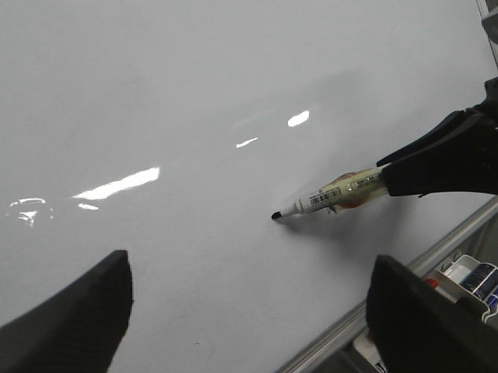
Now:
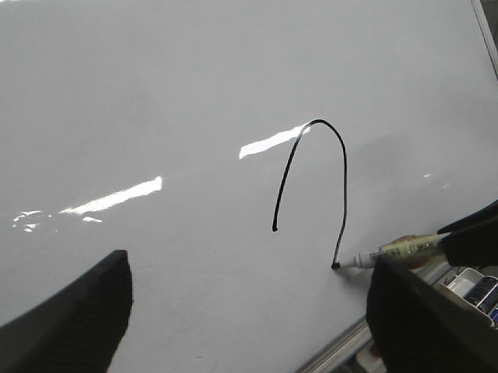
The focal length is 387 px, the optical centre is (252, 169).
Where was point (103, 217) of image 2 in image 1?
[100, 204]
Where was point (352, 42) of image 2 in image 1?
[352, 26]
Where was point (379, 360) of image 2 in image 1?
[375, 347]
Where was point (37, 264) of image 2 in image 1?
[33, 251]
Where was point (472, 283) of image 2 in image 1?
[468, 270]
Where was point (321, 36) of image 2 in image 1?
[321, 20]
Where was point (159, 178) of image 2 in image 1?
[156, 165]
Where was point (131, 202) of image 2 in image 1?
[128, 189]
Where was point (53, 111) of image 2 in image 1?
[46, 95]
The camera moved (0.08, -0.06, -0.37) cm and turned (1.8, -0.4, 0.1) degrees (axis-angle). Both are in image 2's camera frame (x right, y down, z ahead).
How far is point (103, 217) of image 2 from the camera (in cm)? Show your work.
Same point in image 1: (100, 204)
Lens distortion: small
With the camera's turn undone = (100, 204) rotated by (-1.8, 0.4, -0.1) degrees = (103, 216)
Shift in y = 216 - 217 = -1 px, too small to triangulate
Estimated depth ≈ 24.4 cm
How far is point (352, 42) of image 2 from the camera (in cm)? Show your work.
Same point in image 1: (352, 26)
Lens distortion: small
With the camera's turn undone = (352, 26) rotated by (-1.8, 0.4, -0.1) degrees = (354, 39)
Shift in y = 39 - 42 = -3 px, too small to triangulate
Estimated depth ≈ 39.7 cm
